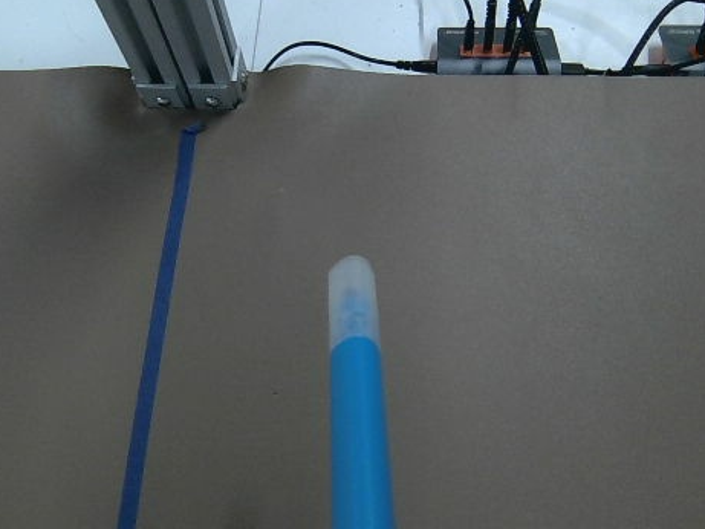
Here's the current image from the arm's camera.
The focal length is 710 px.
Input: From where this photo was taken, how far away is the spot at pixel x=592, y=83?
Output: 0.430 m
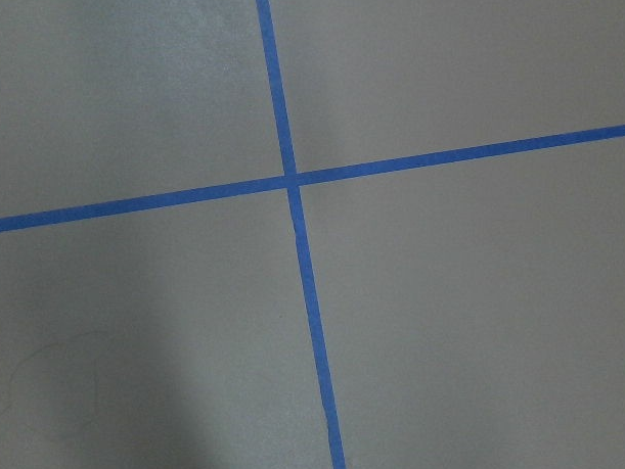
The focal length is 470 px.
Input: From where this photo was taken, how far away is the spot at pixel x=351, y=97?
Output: 0.378 m
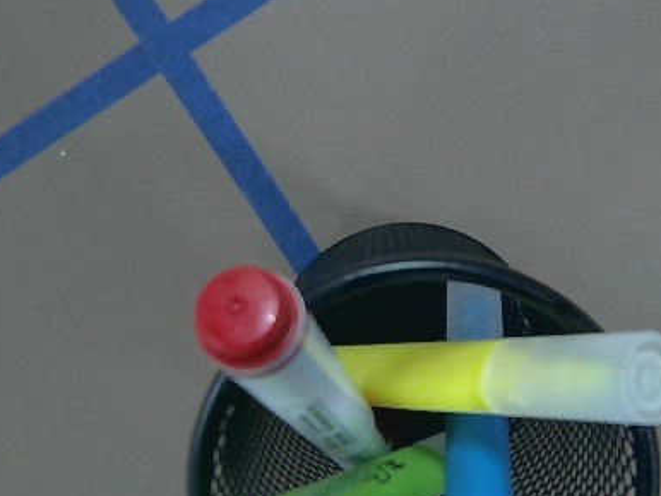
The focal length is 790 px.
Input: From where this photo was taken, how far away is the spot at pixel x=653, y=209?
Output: 0.229 m
